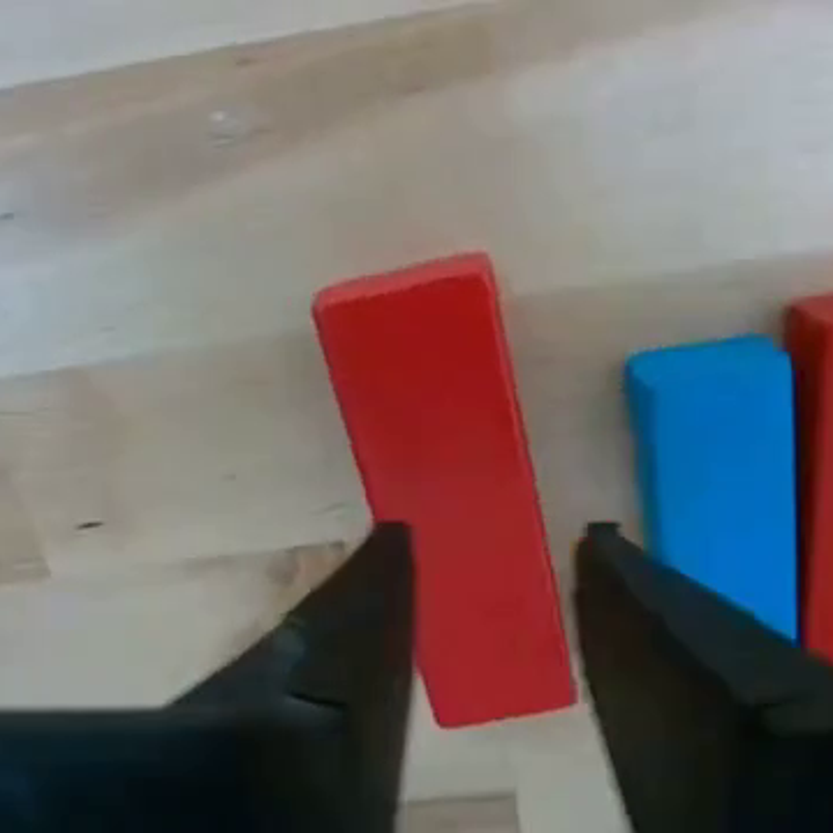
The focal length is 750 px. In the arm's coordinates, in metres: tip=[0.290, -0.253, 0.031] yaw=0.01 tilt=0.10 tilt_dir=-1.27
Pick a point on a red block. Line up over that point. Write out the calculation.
Red block: at (440, 473)
Going straight down, the gripper lands at: (485, 491)
Offset right in the image ≈ -0.008 m
Offset up in the image ≈ 0.003 m
Image right, in the arm's axes = (cos(yaw), sin(yaw)) = (cos(0.01), sin(0.01)) = (1.000, 0.010)
Image up, in the arm's axes = (-sin(yaw), cos(yaw)) = (-0.010, 1.000)
Move = offset right · image right + offset up · image up = -0.008 · (1.000, 0.010) + 0.003 · (-0.010, 1.000) = (-0.008, 0.003) m
Goal = tip + move = (0.290, -0.253) + (-0.008, 0.003) = (0.282, -0.250) m
Length of the move = √((-0.008)² + 0.003²) = 0.009 m
Already lined up (within 0.02 m)? 0.009 < 0.02, so yes
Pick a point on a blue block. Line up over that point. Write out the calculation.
Blue block: at (716, 473)
Going straight down, the gripper lands at: (485, 491)
Offset right in the image ≈ 0.038 m
Offset up in the image ≈ 0.002 m
Image right, in the arm's axes = (cos(yaw), sin(yaw)) = (cos(0.01), sin(0.01)) = (1.000, 0.010)
Image up, in the arm's axes = (-sin(yaw), cos(yaw)) = (-0.010, 1.000)
Move = offset right · image right + offset up · image up = 0.038 · (1.000, 0.010) + 0.002 · (-0.010, 1.000) = (0.038, 0.002) m
Goal = tip + move = (0.290, -0.253) + (0.038, 0.002) = (0.328, -0.251) m
Length of the move = √(0.038² + 0.002²) = 0.038 m
Already lined up (within 0.02 m)? 0.038 ≥ 0.02, so no
